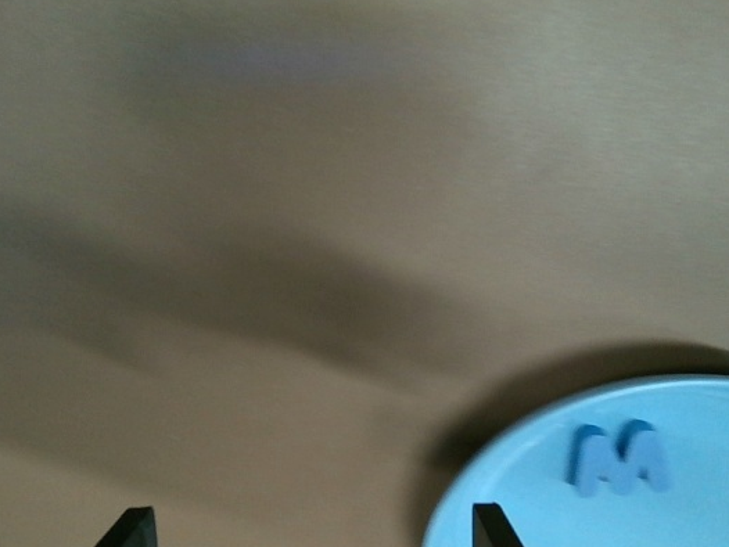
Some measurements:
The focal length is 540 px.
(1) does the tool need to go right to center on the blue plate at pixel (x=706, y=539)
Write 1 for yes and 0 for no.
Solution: 1
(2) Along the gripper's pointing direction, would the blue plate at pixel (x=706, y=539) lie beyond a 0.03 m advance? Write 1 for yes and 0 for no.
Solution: 1
